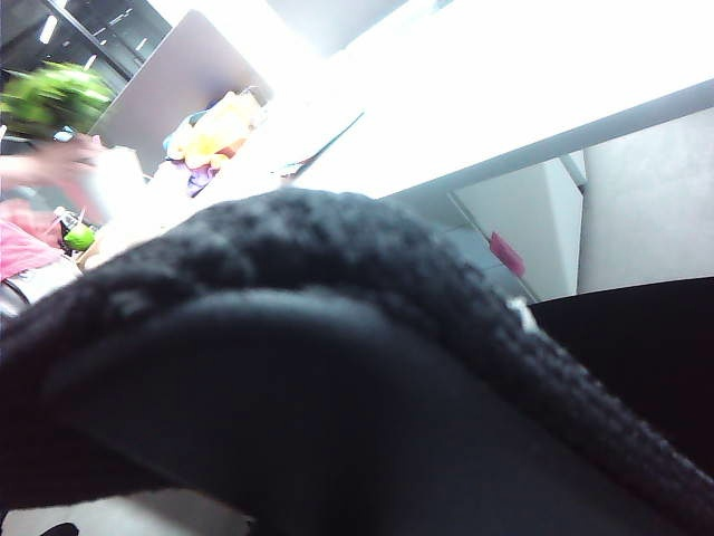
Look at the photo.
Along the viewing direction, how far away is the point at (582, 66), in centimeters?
48.7 cm
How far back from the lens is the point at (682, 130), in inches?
54.2 in
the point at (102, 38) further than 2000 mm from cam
yep
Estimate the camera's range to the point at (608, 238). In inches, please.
51.0 in
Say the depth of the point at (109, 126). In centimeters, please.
186.5 cm
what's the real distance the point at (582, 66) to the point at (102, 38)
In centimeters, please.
580.6 cm
